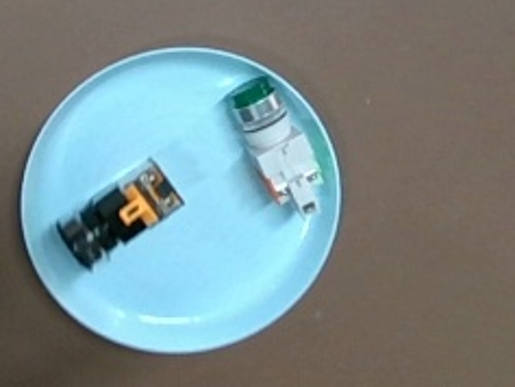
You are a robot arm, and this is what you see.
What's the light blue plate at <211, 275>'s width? 18.5 centimetres
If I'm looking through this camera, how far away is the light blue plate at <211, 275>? 51.7 centimetres
